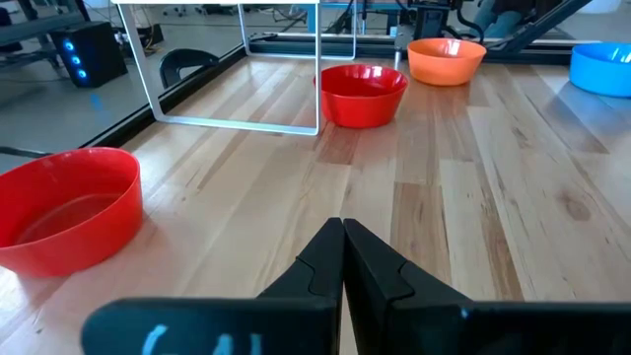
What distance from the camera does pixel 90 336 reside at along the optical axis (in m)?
0.04

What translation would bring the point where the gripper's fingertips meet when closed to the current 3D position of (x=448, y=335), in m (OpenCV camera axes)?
(0.007, 0.001, -0.068)

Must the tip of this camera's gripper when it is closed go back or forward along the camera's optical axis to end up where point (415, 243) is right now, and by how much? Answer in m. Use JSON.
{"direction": "forward", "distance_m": 0.133}

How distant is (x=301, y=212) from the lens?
0.898 feet

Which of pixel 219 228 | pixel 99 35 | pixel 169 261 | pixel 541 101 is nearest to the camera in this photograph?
pixel 169 261

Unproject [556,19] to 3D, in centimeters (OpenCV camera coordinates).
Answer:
(39.2, -26.7, 51.9)

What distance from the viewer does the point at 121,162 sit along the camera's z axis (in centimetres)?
27.5

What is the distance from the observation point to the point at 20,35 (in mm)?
2365

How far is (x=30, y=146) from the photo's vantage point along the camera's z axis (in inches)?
78.12

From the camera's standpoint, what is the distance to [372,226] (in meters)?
0.26

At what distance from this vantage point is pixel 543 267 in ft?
0.72

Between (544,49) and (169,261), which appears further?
(544,49)

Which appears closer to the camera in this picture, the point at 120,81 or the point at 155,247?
the point at 155,247

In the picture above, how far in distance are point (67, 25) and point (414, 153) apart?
10.977 ft

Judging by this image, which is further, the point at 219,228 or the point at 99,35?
the point at 99,35

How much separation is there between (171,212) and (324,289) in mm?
253

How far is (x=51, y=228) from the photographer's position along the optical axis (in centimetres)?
26.3

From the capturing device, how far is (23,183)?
26.0 centimetres

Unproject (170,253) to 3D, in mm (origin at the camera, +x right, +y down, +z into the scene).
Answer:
(-112, 54, 241)

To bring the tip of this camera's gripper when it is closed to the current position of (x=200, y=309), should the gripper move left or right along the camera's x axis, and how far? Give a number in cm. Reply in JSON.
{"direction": "left", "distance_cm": 2.3}

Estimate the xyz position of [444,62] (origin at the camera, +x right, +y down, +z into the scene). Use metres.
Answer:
(0.185, -0.174, 0.465)

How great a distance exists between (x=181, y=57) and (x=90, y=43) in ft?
9.16

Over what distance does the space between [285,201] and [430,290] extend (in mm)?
229

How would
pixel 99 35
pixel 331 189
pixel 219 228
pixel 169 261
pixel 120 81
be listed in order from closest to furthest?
pixel 169 261 → pixel 219 228 → pixel 331 189 → pixel 99 35 → pixel 120 81

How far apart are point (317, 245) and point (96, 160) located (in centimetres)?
27.9

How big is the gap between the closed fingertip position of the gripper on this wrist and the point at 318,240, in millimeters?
25

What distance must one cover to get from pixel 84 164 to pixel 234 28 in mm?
3775
